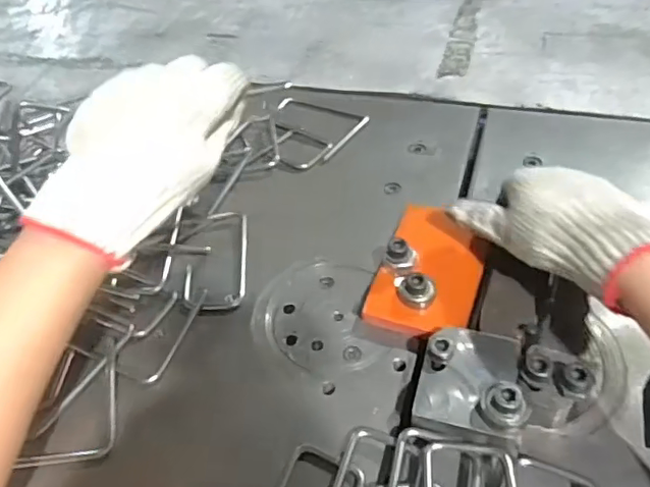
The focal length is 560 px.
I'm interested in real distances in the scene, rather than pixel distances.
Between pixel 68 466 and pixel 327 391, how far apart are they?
0.176 metres

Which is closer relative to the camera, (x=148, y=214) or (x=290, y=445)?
(x=148, y=214)

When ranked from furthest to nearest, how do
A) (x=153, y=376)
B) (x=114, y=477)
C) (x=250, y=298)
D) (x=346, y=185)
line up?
(x=346, y=185)
(x=250, y=298)
(x=153, y=376)
(x=114, y=477)

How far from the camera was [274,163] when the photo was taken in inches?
22.24

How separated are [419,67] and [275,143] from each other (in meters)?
0.217

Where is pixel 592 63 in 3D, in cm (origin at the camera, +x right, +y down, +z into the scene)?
(31.1, -20.9, 65.5)

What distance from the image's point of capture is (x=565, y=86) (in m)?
0.627

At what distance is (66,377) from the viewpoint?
41.4 centimetres

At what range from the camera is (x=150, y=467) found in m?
0.365

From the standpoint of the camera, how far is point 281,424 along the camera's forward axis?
1.243ft

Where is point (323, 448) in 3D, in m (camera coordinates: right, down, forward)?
(-0.001, 0.131, 0.361)

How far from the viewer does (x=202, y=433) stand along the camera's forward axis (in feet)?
1.244

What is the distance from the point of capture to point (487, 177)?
531mm

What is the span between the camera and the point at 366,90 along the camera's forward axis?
64.6 centimetres

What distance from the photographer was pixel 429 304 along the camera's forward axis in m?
0.421

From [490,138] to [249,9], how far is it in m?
0.446

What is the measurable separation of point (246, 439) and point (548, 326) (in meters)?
0.226

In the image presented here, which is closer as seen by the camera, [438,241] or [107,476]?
[107,476]

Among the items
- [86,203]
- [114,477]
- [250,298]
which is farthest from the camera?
[250,298]

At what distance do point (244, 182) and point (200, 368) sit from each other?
0.201 metres

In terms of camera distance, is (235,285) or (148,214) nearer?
(148,214)

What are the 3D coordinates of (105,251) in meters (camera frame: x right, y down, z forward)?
(-0.124, 0.004, 0.319)

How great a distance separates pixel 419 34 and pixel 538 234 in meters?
0.450
